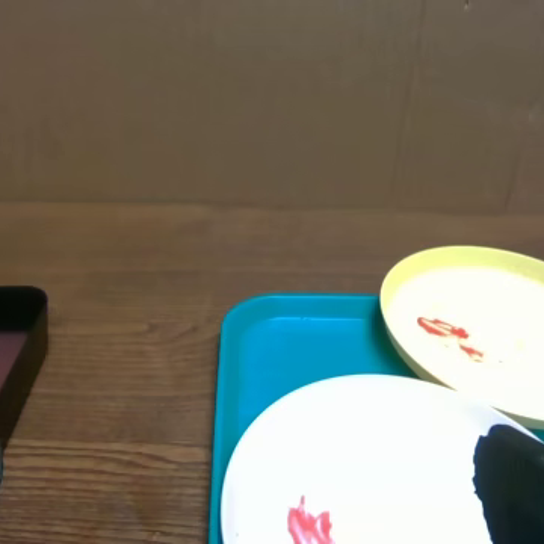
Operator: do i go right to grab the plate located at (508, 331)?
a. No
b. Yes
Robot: b
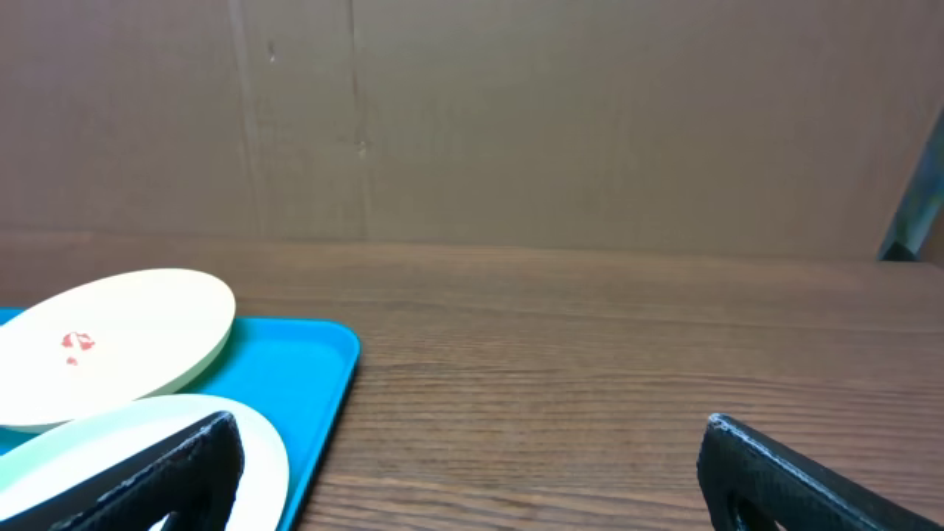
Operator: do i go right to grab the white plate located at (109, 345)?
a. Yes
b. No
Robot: b
